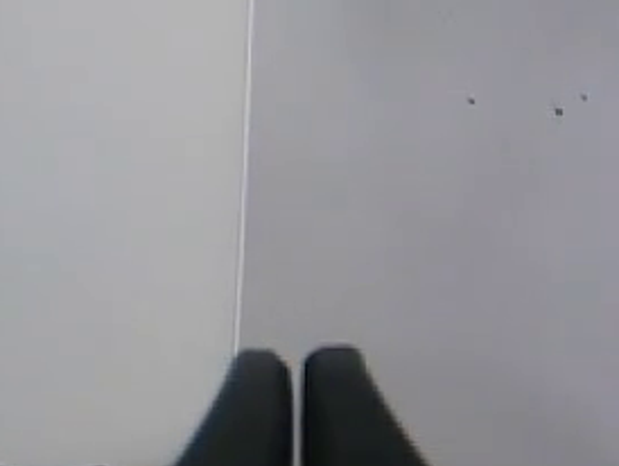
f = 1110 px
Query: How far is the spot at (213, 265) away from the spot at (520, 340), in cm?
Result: The direct distance between the spot at (213, 265) and the spot at (520, 340) works out to 39.4 cm.
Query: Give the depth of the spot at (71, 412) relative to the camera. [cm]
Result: The z-distance from the camera to the spot at (71, 412) is 114.4 cm.
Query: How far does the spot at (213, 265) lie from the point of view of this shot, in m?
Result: In camera coordinates, the spot at (213, 265) has a depth of 1.228 m.
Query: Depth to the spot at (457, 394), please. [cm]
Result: The range from the camera to the spot at (457, 394) is 101.8 cm.
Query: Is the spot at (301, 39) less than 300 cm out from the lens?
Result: Yes.
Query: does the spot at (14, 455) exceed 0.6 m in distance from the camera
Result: Yes.
